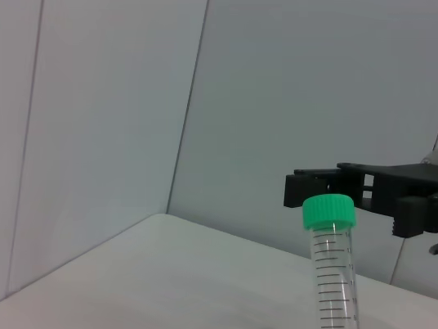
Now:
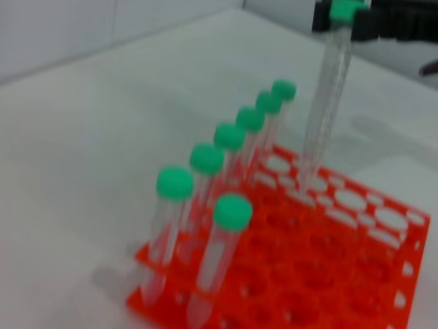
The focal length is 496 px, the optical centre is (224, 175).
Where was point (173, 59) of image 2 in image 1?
[89, 303]
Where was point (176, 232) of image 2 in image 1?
out of view
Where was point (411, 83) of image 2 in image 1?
[366, 284]
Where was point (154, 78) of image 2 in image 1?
out of view
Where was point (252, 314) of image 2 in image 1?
out of view
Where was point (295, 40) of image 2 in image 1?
[231, 247]
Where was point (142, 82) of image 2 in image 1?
out of view
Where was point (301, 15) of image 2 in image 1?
[233, 217]
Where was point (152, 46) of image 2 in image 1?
[61, 287]
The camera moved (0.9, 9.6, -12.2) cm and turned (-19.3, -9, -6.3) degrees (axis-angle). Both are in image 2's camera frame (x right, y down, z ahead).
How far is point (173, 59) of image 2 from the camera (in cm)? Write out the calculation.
Same point in image 1: (89, 303)
Lens distortion: small
Without the rotation = (89, 303) rotated by (19.3, 9, 6.3) degrees = (169, 121)
Disparity in y = 121 - 59 = 62 px
Pixels from centre = 121 - 175 = -54 px
Depth = (focal length · move down - pixels from centre · move ahead) / disparity = (496 · 9.6 - (-54) · (-12.2)) / 62 = (4761.6 - 658.8) / 62 = 4102.8 / 62 = 66.2 cm
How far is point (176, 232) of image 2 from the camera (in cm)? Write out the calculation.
Same point in image 1: out of view, so can't triangulate
Depth ≈ 29.0 cm
